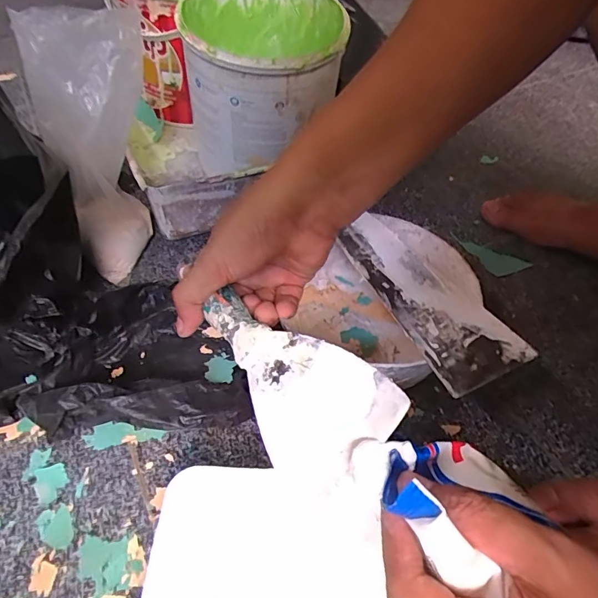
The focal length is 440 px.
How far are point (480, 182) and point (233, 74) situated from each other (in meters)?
0.387

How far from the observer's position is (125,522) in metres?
0.320

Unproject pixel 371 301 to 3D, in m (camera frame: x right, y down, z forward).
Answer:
(0.077, 0.002, 0.466)

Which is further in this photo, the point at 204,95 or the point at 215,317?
the point at 204,95

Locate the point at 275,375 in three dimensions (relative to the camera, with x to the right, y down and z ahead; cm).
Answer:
(-1.5, 4.7, 26.8)

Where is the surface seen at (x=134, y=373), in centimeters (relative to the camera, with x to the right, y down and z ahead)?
(-15.0, 6.8, 39.8)

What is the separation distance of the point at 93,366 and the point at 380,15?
1.195m

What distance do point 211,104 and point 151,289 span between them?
208 millimetres

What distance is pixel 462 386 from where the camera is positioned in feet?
1.045

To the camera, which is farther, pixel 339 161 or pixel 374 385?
pixel 339 161

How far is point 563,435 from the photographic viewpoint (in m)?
0.382

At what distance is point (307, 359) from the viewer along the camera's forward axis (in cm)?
25.2

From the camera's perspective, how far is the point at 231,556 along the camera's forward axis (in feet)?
0.964

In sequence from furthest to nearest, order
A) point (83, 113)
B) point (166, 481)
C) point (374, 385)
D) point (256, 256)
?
1. point (83, 113)
2. point (166, 481)
3. point (256, 256)
4. point (374, 385)

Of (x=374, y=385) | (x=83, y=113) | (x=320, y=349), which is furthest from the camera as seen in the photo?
(x=83, y=113)

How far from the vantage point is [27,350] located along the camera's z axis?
0.284m

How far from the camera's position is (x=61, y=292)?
1.129 feet

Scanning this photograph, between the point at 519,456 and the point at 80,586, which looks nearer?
the point at 80,586

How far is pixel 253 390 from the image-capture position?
27.9 centimetres

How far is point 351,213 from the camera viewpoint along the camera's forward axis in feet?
0.941

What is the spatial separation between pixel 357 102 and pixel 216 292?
0.490ft

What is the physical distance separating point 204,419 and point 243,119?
310 mm

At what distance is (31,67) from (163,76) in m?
0.237
